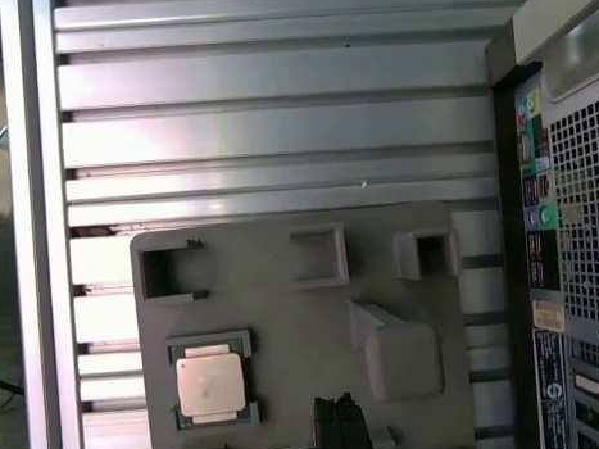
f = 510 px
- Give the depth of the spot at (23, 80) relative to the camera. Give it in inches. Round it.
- Around 14 in
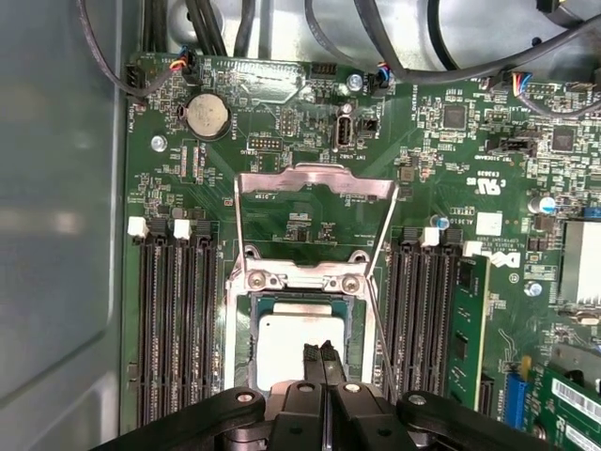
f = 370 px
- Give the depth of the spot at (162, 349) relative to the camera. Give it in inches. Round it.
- Around 7 in
